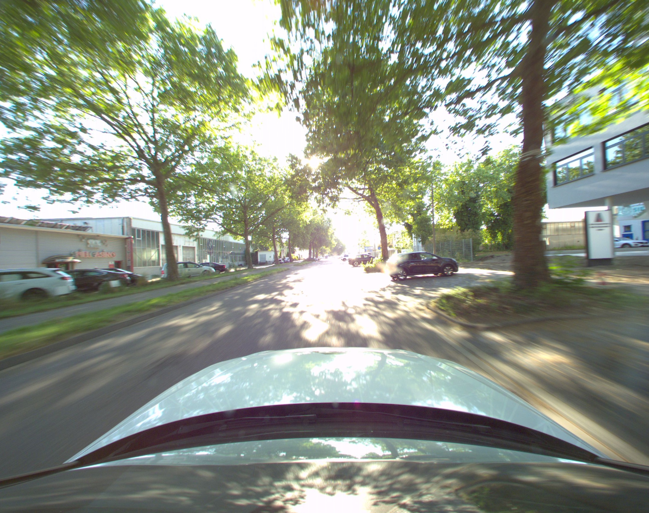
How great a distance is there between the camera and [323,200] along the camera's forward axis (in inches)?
573

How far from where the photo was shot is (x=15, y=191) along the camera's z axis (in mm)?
10690

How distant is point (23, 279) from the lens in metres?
9.22

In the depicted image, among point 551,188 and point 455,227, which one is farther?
point 455,227

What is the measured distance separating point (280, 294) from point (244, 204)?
22894 mm

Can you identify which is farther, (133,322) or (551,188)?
(551,188)

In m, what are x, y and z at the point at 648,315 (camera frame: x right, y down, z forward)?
(5.78, 1.08, 4.39)

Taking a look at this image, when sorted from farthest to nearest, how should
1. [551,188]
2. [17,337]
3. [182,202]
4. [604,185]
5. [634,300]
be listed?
[182,202]
[551,188]
[604,185]
[634,300]
[17,337]

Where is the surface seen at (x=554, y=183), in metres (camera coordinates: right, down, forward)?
(17.89, -5.63, 19.28)

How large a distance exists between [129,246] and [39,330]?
30421 mm

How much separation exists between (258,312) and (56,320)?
4.44 metres

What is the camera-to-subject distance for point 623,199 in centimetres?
1695

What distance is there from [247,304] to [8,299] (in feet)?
25.5

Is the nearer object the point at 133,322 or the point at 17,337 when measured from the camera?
the point at 17,337

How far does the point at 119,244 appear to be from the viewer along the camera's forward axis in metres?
28.2

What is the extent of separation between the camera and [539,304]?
5.04m

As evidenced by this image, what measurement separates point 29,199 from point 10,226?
44.1 ft

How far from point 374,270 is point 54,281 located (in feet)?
58.4

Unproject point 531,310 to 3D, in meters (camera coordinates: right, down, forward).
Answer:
(4.06, 1.09, 4.87)

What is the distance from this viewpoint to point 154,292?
10727mm

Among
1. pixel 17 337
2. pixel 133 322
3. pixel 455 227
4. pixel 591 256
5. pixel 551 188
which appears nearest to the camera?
pixel 17 337

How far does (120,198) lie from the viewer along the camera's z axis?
16318 mm

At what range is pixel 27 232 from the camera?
64.9ft
